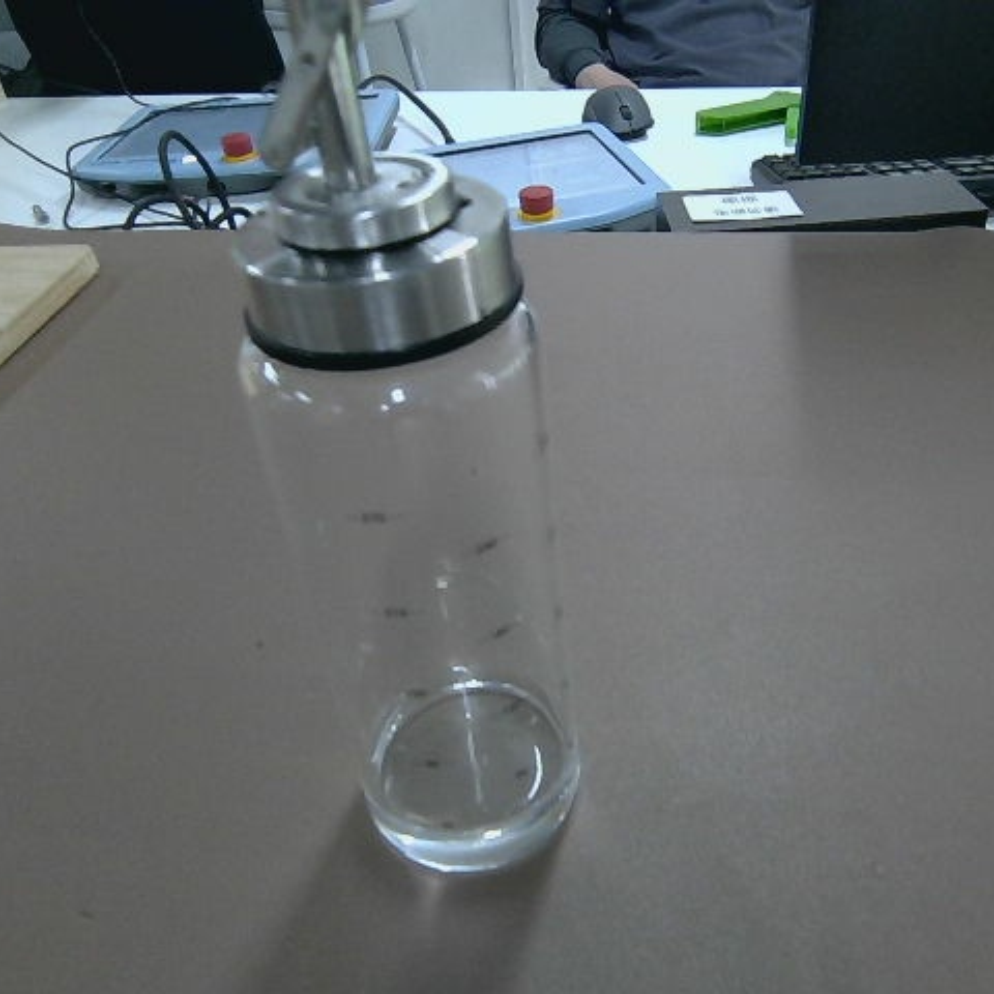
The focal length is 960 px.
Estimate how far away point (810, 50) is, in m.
0.544
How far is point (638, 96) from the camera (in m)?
1.058
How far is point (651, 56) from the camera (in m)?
1.600
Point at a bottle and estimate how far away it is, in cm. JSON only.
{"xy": [386, 363], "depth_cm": 16.7}
